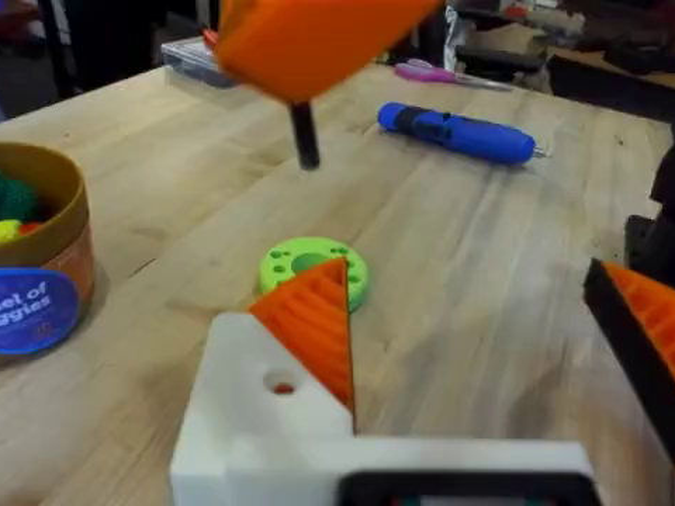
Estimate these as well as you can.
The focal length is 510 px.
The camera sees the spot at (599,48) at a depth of 1.958 metres.
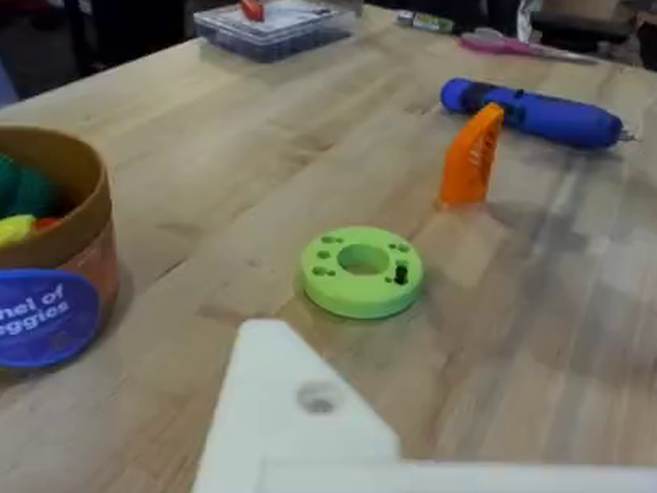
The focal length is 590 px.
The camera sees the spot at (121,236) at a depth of 0.470 metres.
